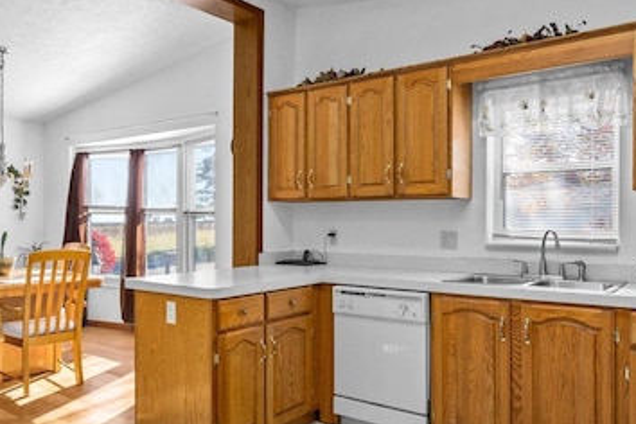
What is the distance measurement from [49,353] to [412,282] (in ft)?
10.4

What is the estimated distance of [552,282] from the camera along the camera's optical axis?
2.96 metres

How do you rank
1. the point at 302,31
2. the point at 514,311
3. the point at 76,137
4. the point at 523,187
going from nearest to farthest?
the point at 514,311
the point at 523,187
the point at 302,31
the point at 76,137

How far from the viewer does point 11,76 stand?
215 inches

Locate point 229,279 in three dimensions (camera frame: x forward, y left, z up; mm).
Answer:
(3040, 468, -360)

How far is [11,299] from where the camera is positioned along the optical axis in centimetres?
460

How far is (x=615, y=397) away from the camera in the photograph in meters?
2.37

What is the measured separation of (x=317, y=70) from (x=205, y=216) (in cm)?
215

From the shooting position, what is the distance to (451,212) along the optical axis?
3.51 metres

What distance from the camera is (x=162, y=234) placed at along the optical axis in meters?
6.03

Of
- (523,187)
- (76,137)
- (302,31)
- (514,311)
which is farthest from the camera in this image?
(76,137)

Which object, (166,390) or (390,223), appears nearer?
(166,390)

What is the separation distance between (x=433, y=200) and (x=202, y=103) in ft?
8.94

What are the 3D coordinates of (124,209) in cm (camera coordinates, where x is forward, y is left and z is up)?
(630, 209, 2)

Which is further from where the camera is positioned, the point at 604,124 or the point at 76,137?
the point at 76,137

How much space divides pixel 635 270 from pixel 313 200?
6.27 ft

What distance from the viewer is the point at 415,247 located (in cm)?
365

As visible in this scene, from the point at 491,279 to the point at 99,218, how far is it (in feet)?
15.6

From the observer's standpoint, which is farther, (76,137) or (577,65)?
(76,137)

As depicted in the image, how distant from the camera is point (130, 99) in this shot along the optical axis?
603 centimetres

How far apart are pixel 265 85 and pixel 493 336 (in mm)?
2283

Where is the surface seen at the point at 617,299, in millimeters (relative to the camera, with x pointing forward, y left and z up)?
(2372, -1259, -368)

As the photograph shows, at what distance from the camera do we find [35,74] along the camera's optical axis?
5465mm
